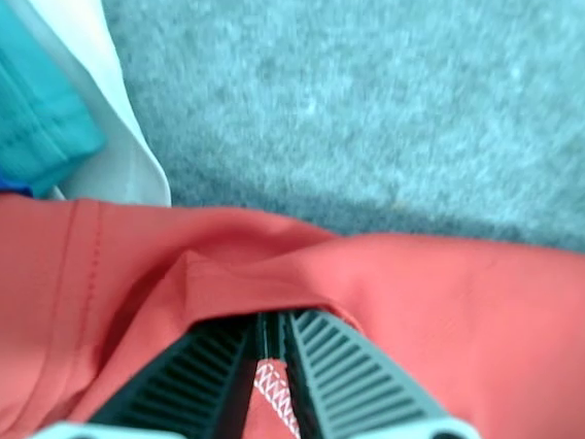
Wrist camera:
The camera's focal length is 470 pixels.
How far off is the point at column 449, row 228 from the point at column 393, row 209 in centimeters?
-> 2.0 centimeters
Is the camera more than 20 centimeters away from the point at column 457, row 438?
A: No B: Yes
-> A
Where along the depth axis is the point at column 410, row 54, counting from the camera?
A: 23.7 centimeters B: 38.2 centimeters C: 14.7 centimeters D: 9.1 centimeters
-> C
